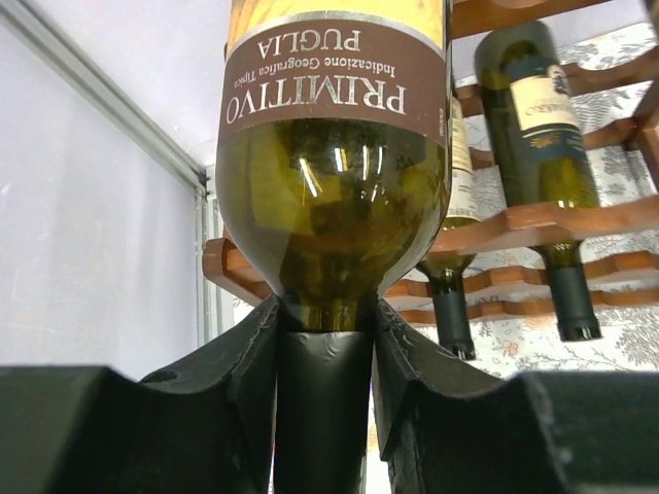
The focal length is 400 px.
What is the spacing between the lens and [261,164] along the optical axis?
0.331ft

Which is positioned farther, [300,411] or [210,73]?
[210,73]

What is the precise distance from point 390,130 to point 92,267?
1.461 feet

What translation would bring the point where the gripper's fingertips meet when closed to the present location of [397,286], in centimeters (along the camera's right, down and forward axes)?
(6.2, 1.3, 21.1)

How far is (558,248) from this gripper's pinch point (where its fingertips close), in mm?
260

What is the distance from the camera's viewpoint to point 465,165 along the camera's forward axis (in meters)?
0.360

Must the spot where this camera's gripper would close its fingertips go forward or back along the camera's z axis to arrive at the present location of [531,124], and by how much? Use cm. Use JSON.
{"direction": "forward", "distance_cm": 18.9}

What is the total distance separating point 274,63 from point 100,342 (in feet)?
1.405

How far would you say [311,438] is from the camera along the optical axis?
0.343 ft

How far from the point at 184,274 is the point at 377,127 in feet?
1.896

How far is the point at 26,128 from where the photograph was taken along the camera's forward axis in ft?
1.308

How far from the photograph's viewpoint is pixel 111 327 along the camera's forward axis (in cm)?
44.8

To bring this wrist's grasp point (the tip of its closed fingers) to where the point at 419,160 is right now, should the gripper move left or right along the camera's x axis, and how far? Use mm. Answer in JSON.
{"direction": "right", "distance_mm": 25}

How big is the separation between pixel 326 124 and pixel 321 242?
0.029 metres

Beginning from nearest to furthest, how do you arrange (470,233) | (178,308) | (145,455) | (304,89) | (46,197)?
(145,455), (304,89), (470,233), (46,197), (178,308)

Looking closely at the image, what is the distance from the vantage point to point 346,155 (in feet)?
0.318

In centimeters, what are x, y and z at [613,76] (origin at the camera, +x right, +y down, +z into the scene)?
(28.8, -17.8, 40.6)

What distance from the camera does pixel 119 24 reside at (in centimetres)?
45.0

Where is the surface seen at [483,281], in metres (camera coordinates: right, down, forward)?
(0.132, 0.027, 0.348)

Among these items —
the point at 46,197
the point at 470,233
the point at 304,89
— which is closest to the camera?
the point at 304,89

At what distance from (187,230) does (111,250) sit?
18.3 centimetres

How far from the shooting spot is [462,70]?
596 millimetres

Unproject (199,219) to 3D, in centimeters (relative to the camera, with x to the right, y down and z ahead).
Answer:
(-22.5, -5.3, 68.5)

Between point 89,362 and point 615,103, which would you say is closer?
point 89,362

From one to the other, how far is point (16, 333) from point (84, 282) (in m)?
0.093

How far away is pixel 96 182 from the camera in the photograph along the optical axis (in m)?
0.477
